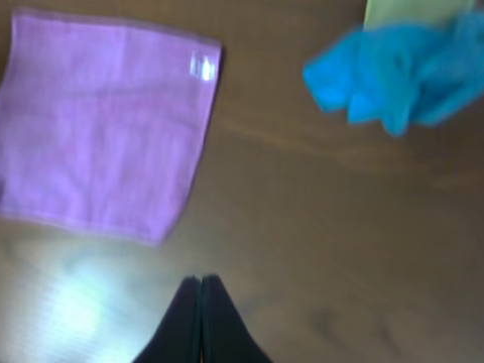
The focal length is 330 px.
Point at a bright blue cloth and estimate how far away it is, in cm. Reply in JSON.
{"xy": [404, 72], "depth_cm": 36.5}
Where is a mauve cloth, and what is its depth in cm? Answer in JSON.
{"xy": [104, 101], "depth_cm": 45.6}
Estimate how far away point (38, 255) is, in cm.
43.9
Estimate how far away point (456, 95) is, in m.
0.388
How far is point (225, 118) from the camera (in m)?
0.438
